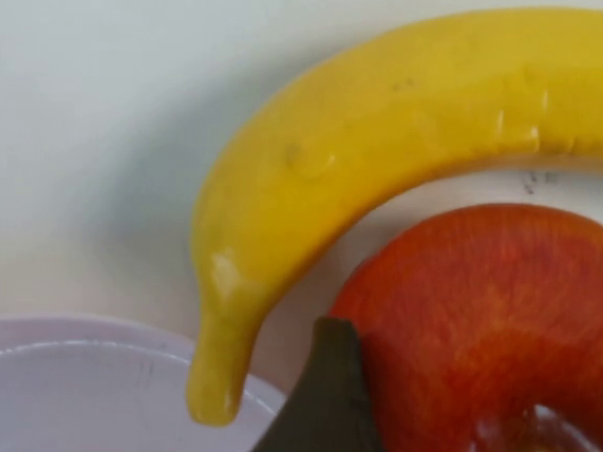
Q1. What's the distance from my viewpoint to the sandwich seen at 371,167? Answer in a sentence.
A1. I don't see the sandwich anywhere in the frame.

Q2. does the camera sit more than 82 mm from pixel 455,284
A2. Yes

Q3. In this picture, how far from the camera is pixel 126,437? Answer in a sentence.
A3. The estimated depth of pixel 126,437 from the camera is 189 mm.

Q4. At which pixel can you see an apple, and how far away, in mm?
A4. 492,334, 101 mm

